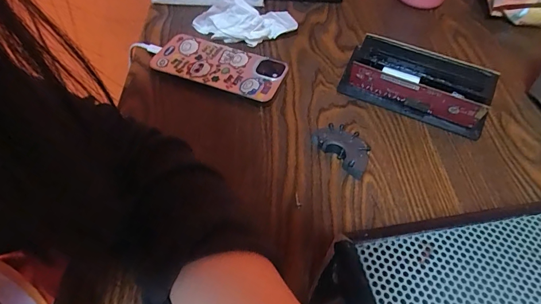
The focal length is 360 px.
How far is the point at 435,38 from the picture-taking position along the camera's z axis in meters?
0.494

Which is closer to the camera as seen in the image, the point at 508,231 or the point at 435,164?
the point at 508,231

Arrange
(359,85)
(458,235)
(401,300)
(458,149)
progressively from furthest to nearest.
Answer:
(359,85)
(458,149)
(458,235)
(401,300)

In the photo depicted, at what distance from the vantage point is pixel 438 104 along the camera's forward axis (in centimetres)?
35.5

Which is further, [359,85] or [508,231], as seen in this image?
[359,85]

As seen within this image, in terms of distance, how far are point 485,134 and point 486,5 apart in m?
0.217

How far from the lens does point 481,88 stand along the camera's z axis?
0.332 m

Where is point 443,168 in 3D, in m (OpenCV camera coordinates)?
(0.163, 0.016, 0.344)

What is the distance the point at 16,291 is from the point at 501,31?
0.595 m

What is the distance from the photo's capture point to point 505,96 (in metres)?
0.405

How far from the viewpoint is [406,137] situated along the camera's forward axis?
362mm

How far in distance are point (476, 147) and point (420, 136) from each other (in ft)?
0.177

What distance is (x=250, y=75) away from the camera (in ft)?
1.326

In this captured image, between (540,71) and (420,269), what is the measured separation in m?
0.345

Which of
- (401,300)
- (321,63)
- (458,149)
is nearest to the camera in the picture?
(401,300)

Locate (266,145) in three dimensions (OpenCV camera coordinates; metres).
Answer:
(-0.004, -0.007, 0.369)

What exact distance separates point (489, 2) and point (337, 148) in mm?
315

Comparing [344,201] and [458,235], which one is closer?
[458,235]

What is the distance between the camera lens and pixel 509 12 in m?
0.465

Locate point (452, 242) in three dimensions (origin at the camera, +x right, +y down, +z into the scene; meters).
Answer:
(0.094, 0.047, 0.189)

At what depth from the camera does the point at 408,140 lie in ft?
1.182

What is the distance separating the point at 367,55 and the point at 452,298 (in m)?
0.254

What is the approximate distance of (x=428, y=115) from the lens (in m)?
0.375
